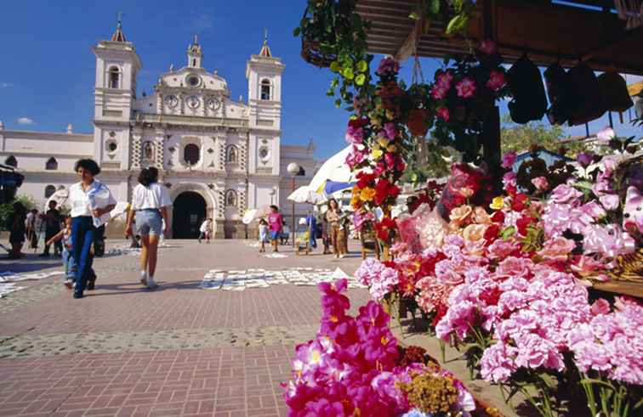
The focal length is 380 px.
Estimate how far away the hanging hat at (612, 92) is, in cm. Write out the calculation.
Edge pixels: (607, 71), (620, 112)
True size ≈ 35.8 cm
Size in the image = √((620 - 607)² + (112 - 71)²) = 43 px
Depth = focal length × true size / size in the image = 380 × 35.8 / 43 = 316.4 cm
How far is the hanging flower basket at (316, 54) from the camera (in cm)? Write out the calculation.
Edge pixels: (300, 46), (332, 61)
True size ≈ 29.0 cm
Size in the image = √((332 - 300)² + (61 - 46)²) = 35 px
Depth = focal length × true size / size in the image = 380 × 29.0 / 35 = 314.9 cm
